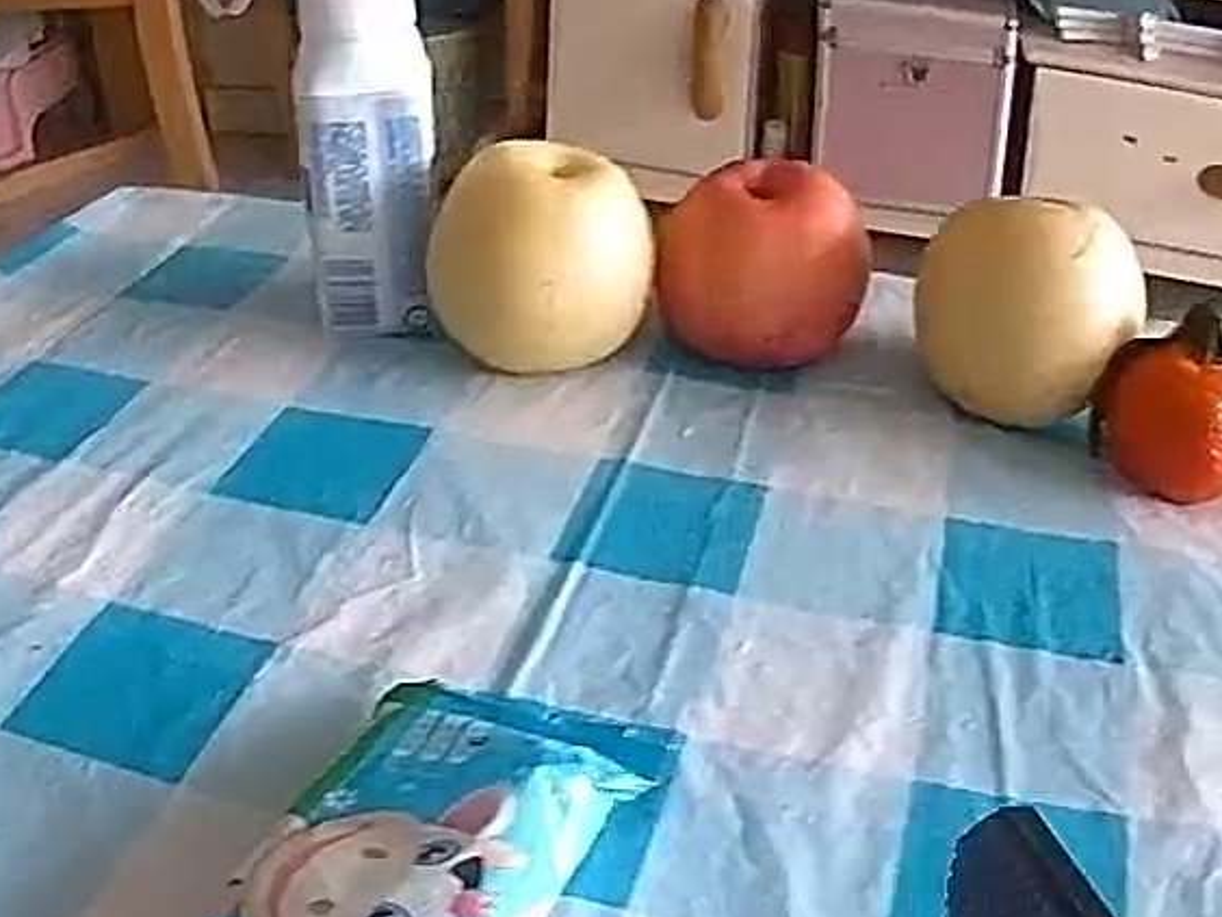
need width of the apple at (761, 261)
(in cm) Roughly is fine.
Somewhere near 8 cm.
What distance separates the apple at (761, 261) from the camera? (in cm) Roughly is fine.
43 cm or so.
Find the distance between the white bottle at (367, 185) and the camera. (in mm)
I'd estimate 462 mm.
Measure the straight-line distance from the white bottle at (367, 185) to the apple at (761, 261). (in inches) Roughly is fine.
roughly 6 in
